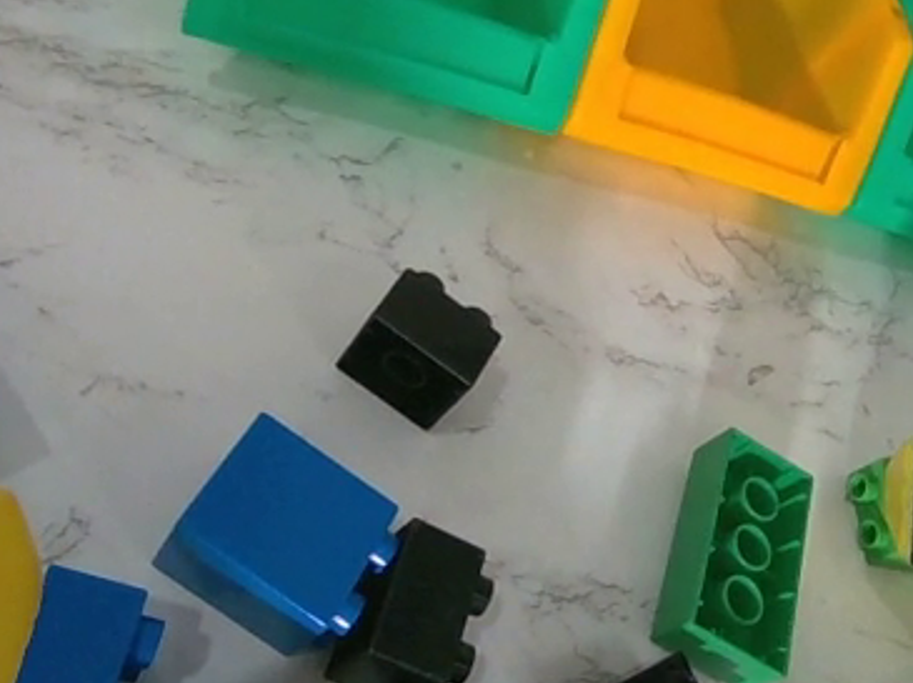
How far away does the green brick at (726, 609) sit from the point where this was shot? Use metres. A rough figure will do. 0.26
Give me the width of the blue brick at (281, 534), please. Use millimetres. 40
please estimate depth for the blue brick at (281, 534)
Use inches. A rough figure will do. 8
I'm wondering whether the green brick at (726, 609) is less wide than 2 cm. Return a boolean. False
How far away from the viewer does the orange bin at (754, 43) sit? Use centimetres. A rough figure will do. 42
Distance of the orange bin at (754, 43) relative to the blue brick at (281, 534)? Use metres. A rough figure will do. 0.30
